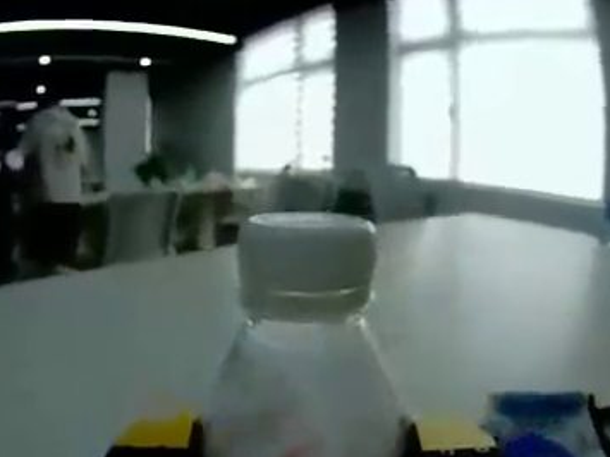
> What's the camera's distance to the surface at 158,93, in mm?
5608 mm
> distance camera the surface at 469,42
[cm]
226.4 cm
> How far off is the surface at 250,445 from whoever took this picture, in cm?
7.4 cm
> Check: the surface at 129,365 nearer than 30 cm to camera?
no
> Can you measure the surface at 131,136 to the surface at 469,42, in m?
4.625 m
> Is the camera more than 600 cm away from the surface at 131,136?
no
